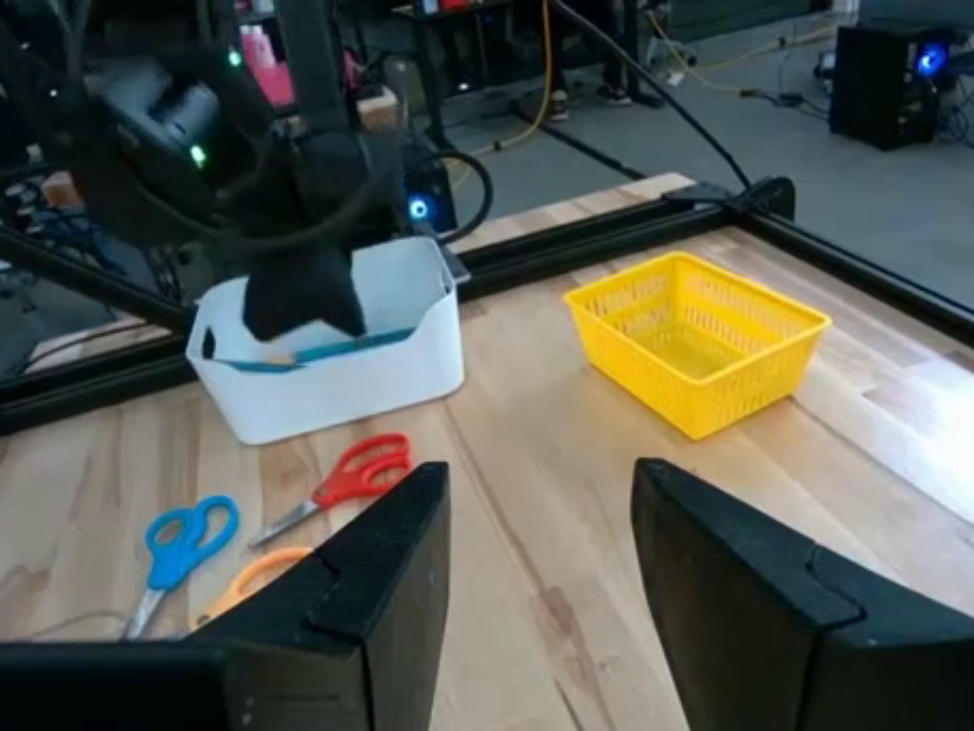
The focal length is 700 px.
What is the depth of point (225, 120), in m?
0.360
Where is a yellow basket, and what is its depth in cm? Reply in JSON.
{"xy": [699, 340], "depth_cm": 53.5}
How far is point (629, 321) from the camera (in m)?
0.545
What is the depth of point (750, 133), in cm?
365.3
